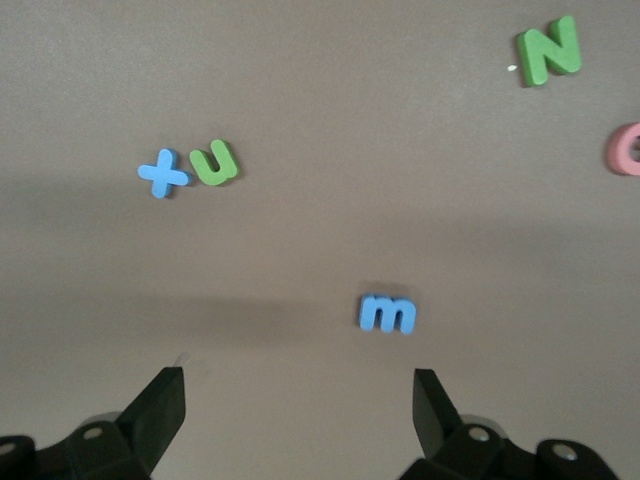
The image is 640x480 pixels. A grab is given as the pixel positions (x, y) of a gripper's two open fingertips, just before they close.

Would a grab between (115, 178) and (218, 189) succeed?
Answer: No

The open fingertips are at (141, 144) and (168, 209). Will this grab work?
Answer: Yes

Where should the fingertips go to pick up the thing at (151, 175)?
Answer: [[155, 205], [175, 137]]

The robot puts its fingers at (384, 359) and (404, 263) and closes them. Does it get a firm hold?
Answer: Yes

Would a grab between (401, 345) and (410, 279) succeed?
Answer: Yes

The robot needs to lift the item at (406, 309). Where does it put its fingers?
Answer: [[381, 343], [390, 280]]

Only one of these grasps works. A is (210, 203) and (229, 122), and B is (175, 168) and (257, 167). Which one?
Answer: A

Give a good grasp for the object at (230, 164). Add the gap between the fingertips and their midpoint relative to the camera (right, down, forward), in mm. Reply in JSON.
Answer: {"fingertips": [[189, 137], [243, 187]], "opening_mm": 43, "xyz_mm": [-64, -49, 235]}

